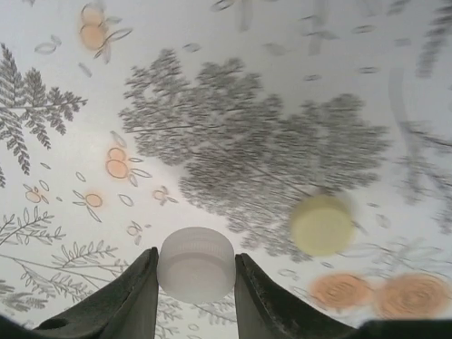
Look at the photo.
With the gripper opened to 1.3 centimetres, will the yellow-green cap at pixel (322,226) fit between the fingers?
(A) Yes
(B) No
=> B
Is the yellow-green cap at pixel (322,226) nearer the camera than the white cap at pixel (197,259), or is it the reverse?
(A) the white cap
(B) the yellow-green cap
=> A
